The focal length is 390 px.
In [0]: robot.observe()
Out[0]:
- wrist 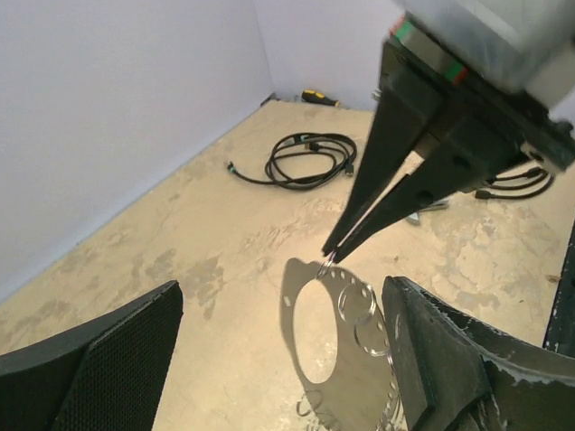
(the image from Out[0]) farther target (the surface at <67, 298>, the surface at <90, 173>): the surface at <90, 173>
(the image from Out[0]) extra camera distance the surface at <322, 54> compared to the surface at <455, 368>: 0.814 m
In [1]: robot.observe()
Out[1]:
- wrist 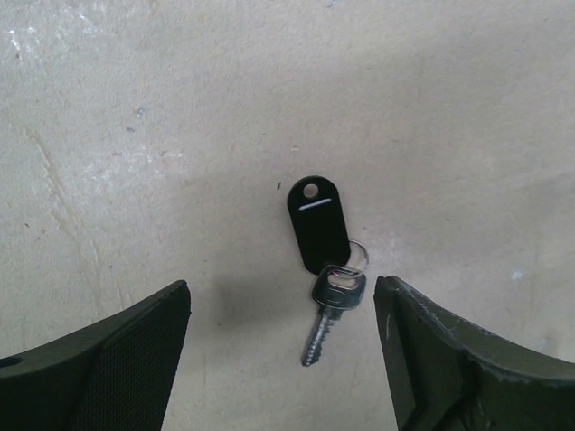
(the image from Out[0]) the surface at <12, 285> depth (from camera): 0.659 m
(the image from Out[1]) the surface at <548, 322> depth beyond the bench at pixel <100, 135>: 0.033 m
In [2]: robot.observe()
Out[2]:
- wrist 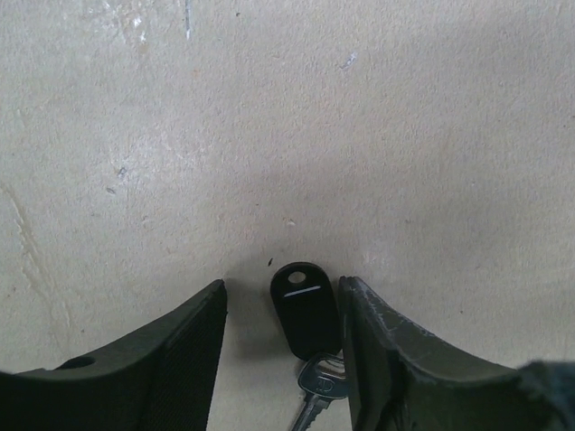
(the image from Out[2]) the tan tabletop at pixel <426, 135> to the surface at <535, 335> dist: 0.097 m
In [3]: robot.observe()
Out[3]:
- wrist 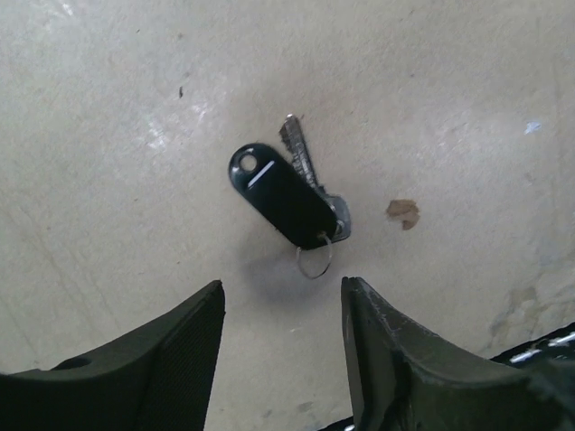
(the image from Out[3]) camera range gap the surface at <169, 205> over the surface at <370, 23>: 0.028 m
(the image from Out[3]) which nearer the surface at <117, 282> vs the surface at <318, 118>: the surface at <318, 118>
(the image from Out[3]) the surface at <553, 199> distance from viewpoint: 0.146 m
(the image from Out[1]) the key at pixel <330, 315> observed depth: 0.180 m
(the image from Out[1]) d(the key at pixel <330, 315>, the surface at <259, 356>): 0.039 m
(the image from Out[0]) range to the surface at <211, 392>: 0.434 m
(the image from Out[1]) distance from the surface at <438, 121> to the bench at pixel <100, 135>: 0.142 m
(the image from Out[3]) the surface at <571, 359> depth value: 0.172 m
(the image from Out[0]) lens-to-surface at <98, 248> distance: 0.686 m
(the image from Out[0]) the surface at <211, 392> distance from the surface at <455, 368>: 0.403 m
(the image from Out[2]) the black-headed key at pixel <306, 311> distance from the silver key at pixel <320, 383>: 0.033 m
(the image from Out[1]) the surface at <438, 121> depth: 0.169 m
